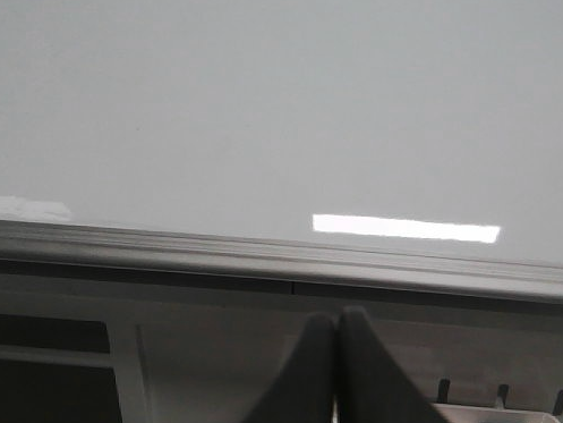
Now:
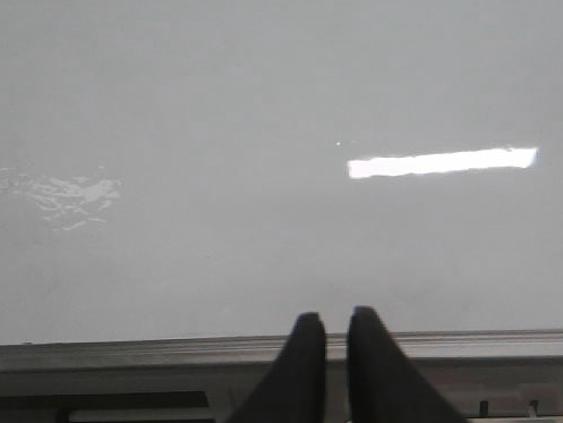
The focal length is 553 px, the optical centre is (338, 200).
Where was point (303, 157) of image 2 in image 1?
[274, 28]
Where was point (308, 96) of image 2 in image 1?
out of view
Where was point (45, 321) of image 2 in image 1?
out of view
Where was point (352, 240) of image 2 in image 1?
[319, 132]
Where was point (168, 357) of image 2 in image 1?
[64, 246]
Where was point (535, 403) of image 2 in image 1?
[504, 390]
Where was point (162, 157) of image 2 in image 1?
[105, 5]
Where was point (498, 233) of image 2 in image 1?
[493, 143]
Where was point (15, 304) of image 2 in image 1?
out of view
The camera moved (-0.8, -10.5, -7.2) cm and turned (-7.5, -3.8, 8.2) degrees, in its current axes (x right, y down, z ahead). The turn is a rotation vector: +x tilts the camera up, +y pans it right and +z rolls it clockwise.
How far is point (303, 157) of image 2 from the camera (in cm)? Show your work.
In image 1: (274, 28)
Lens distortion: small
Without the rotation = (274, 28) rotated by (7.5, 3.8, -8.2) degrees = (278, -44)
Parallax in y = -44 - 157 = -201 px
Pixels from centre = -44 - 200 = -244 px
Depth = (focal length · move down - pixels from centre · move ahead) / parallax = (553 · (-10.5) - (-244) · (-7.2)) / (-201) = (-5806.5 - 1756.8) / (-201) = -7563.3 / (-201) = 37.6 cm
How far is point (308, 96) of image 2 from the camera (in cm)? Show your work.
In image 1: out of view, so can't triangulate
Estimated depth ≈ 37.7 cm
